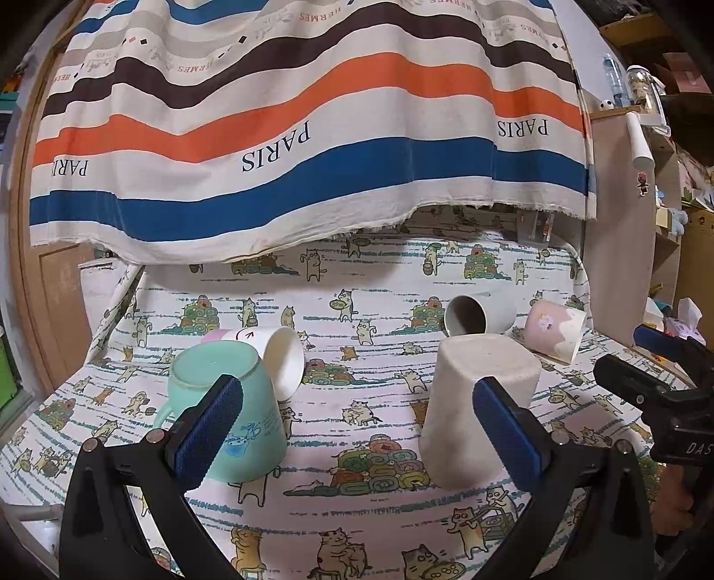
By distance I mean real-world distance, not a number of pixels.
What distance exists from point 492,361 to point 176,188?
1.451 feet

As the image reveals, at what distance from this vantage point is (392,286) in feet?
1.47

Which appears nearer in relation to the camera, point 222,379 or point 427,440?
point 222,379

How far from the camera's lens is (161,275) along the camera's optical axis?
0.39 meters

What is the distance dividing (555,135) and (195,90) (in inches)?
26.28

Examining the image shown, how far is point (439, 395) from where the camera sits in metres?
0.17

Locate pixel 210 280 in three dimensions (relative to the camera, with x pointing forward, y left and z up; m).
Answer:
(0.405, 0.239, 0.029)

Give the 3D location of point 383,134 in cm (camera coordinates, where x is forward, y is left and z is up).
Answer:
(29.8, -3.4, 20.4)

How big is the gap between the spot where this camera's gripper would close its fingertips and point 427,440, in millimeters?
105

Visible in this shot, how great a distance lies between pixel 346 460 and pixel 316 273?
297mm

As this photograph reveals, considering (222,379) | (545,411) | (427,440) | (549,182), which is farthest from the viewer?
(549,182)

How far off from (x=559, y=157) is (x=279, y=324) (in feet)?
1.94

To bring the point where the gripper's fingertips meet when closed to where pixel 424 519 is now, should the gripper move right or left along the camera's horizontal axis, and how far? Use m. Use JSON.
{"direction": "right", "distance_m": 0.047}

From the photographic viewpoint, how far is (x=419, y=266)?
17.63 inches

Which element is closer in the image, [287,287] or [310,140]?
[310,140]

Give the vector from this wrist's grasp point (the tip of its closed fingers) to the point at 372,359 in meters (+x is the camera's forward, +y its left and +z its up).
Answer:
(0.234, -0.023, -0.049)

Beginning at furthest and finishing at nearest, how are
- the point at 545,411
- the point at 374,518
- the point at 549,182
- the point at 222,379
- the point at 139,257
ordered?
1. the point at 549,182
2. the point at 139,257
3. the point at 545,411
4. the point at 374,518
5. the point at 222,379

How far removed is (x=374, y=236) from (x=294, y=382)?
0.27m

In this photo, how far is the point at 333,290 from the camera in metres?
0.44

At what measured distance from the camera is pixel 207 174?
0.35 meters

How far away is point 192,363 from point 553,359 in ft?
1.51

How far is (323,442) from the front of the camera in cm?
21.6

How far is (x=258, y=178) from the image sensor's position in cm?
35.1

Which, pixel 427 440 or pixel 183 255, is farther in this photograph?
pixel 183 255

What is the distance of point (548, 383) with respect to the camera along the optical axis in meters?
0.28

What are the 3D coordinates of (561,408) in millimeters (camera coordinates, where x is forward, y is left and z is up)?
(227, -233, -124)

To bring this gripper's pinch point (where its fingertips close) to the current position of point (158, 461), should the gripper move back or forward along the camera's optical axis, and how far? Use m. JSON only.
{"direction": "back", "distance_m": 0.079}
